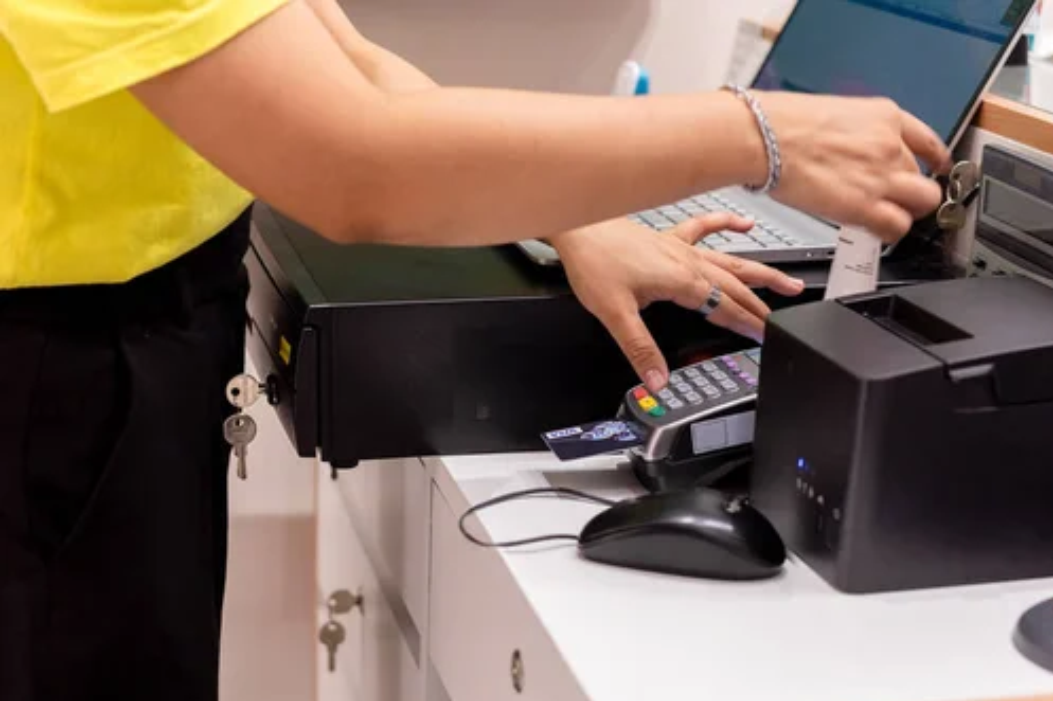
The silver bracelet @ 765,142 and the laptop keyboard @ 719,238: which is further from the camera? the laptop keyboard
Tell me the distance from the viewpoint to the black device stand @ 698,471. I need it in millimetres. About 1556 millimetres.
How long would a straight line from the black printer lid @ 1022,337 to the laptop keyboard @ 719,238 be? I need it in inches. Estimated: 13.2 inches.
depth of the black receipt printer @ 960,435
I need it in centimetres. About 141.2 centimetres from the camera.
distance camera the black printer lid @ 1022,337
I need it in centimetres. I'd estimate 142.9 centimetres.
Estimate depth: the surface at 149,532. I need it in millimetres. Somewhere near 1570 millimetres.
